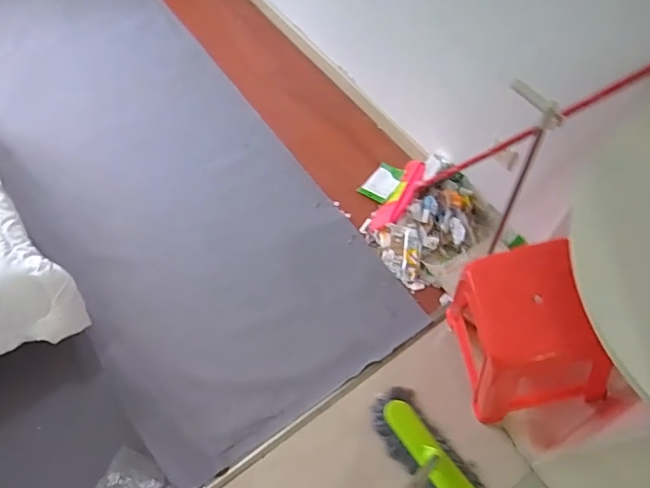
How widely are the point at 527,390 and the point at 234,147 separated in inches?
54.19

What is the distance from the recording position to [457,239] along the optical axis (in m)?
1.612

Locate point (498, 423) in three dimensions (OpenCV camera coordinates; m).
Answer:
(0.519, 0.537, 1.430)

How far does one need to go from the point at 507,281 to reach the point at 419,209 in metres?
0.616

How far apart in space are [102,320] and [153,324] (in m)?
0.197

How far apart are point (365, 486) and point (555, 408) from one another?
561mm

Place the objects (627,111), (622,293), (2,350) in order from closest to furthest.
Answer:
1. (622,293)
2. (627,111)
3. (2,350)

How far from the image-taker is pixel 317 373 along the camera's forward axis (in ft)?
4.883

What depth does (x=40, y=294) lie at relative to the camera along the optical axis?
4.448ft

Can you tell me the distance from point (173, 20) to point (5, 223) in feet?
4.137

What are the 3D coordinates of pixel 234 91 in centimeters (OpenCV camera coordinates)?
(-37.5, -63.1, 204.1)

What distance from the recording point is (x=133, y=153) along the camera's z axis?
6.470 ft

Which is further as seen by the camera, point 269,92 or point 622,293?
point 269,92

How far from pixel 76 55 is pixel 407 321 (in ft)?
5.839

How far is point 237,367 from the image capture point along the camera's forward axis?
5.090 ft

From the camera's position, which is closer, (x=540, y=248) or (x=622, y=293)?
(x=622, y=293)

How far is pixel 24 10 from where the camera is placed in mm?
2219

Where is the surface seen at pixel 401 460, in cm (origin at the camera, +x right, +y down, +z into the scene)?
(20.8, 59.1, 131.1)

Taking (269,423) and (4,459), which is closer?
(269,423)

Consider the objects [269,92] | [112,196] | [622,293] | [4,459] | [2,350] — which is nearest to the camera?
[622,293]

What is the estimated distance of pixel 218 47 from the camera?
2.211m

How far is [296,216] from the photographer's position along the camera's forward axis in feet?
5.764

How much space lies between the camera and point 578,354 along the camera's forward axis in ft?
3.394
